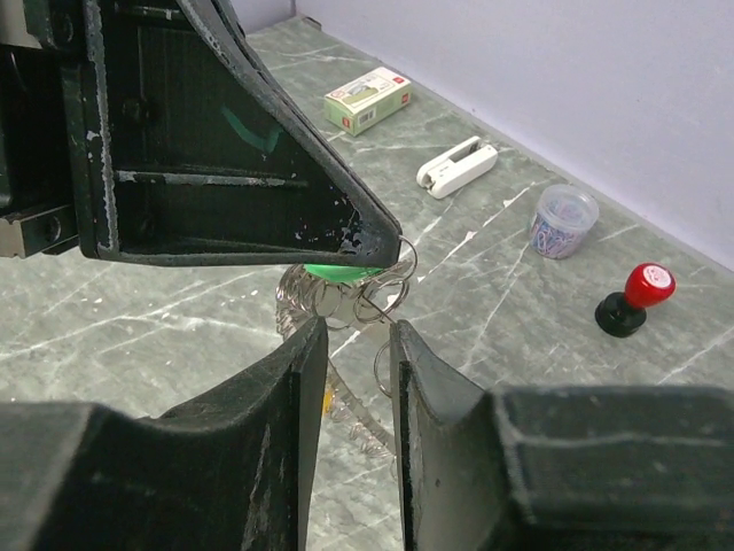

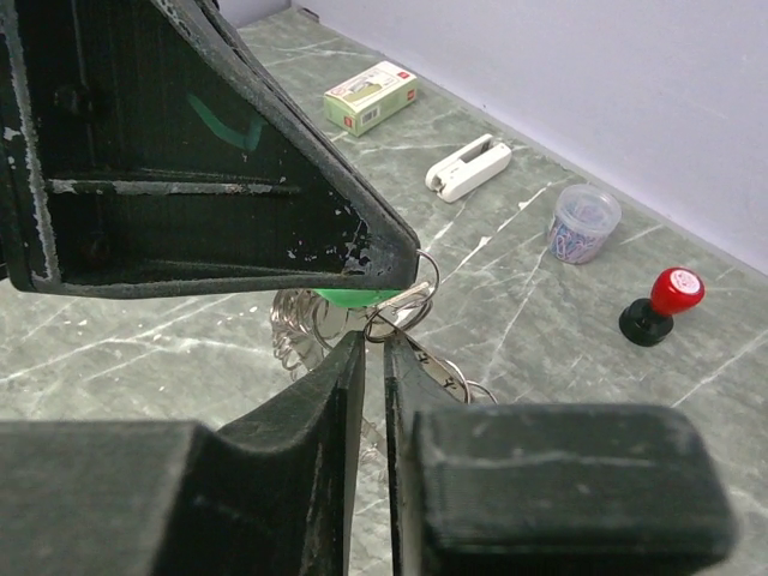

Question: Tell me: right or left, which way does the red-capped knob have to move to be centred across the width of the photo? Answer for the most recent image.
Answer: left

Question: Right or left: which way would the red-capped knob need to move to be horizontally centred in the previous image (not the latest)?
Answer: left

